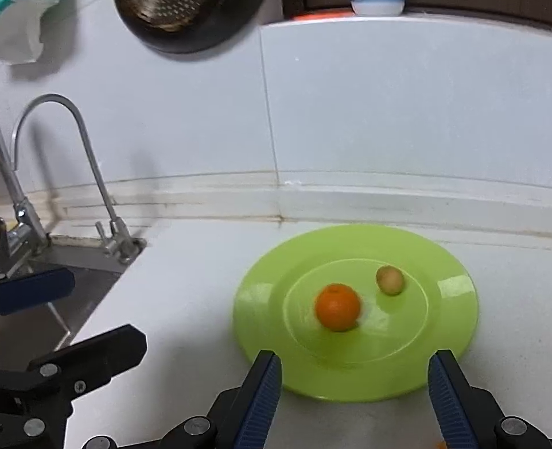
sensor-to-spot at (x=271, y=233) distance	447 millimeters.
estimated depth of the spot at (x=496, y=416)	64 millimeters.
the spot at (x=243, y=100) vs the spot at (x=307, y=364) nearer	The spot at (x=307, y=364).
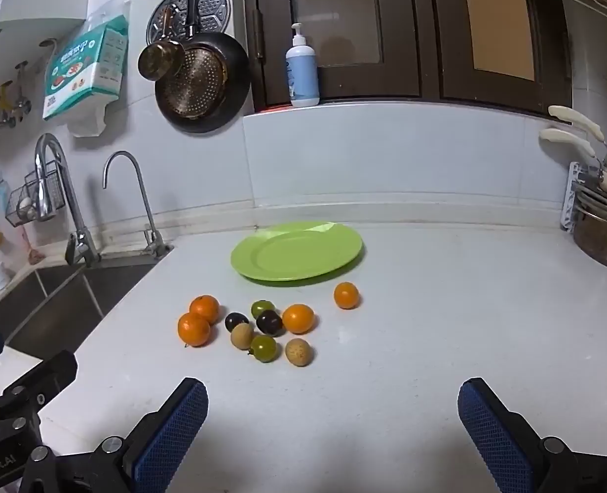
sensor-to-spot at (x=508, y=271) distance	399 millimeters.
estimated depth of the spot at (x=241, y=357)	311 millimeters.
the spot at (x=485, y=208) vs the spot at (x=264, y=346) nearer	The spot at (x=264, y=346).
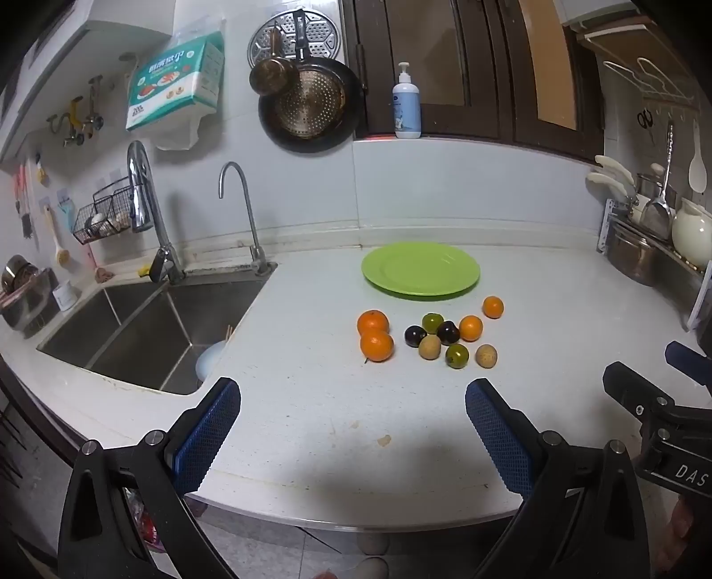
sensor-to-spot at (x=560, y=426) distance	201 millimeters.
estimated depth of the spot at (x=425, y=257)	548 millimeters.
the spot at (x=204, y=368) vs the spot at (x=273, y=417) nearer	The spot at (x=273, y=417).
